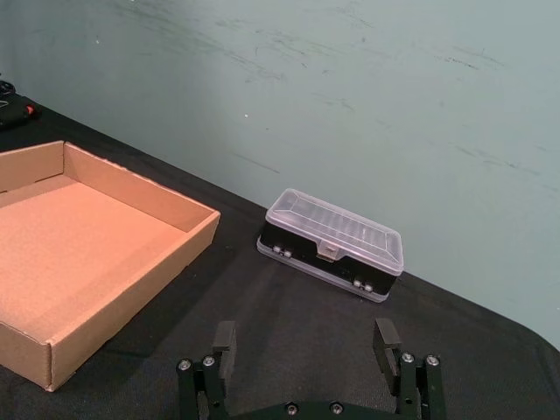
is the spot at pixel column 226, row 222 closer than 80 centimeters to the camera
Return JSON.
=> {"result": true}
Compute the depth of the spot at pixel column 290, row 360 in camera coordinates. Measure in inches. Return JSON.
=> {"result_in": 10.9}
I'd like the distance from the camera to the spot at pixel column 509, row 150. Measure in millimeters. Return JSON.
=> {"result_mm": 594}
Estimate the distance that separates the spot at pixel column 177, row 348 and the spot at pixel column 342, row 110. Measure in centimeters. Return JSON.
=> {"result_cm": 54.6}
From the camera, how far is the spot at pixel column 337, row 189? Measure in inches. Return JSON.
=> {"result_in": 28.6}
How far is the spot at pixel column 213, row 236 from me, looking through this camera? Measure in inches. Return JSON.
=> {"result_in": 15.3}
